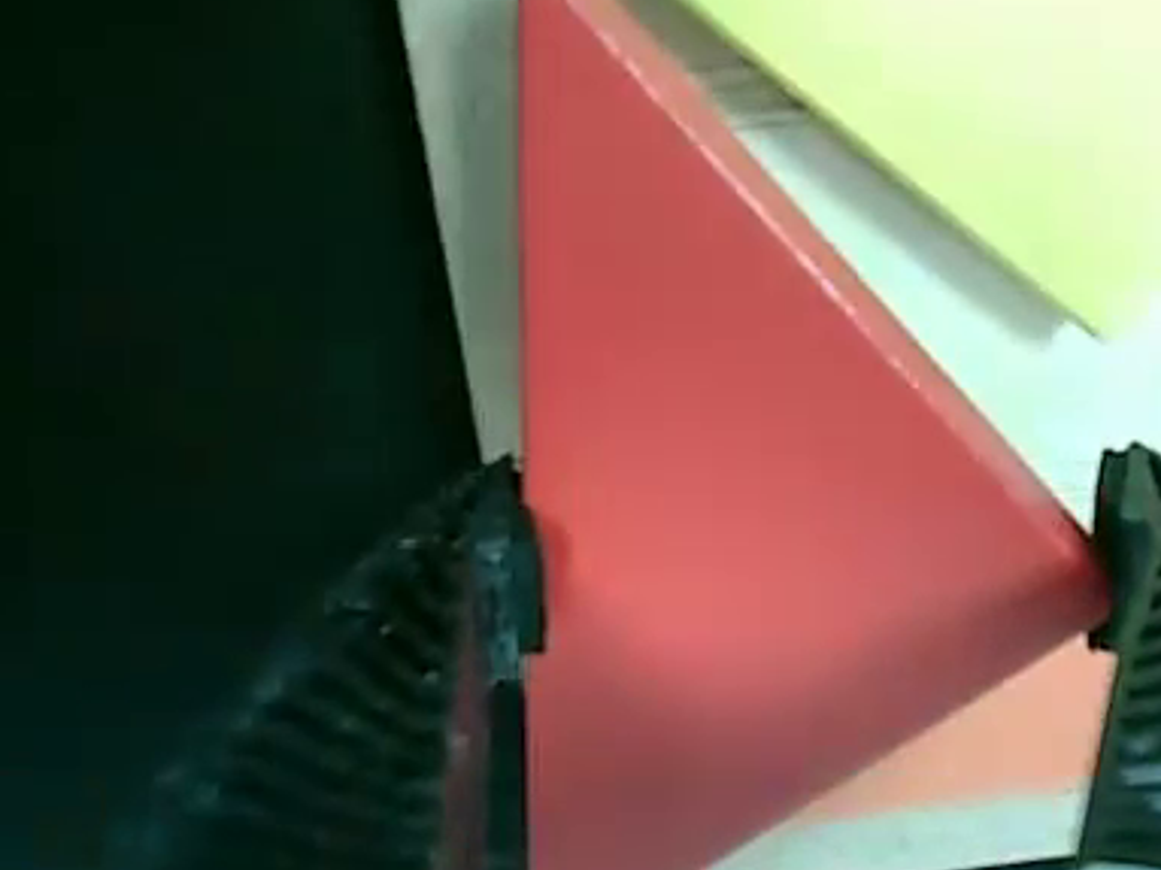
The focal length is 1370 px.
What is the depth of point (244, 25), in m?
0.120
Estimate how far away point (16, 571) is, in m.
0.138
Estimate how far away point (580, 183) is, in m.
0.114
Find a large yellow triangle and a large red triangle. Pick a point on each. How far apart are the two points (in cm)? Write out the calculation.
Large yellow triangle: pixel (1098, 40), depth ≈ 12.4 cm
Large red triangle: pixel (729, 522), depth ≈ 12.4 cm
Gap in the image plane ≈ 5.5 cm
Depth gap = 12.4 - 12.4 = 0.0 cm
Straight-line distance = √(gap in the image plane² + depth gap²) = √(5.5² + 0.0²) = 5.5 cm
